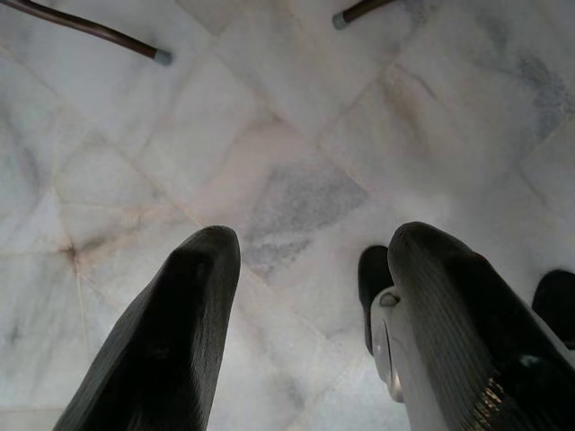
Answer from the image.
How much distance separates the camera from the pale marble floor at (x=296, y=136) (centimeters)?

67.1 cm.

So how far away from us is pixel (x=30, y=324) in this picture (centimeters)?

75.6 cm.

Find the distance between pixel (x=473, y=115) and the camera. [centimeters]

63.1 cm.

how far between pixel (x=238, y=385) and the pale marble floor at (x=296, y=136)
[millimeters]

477 mm.

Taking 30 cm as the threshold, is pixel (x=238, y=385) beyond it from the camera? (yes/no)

Yes.

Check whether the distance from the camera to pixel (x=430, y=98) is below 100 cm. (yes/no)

Yes.

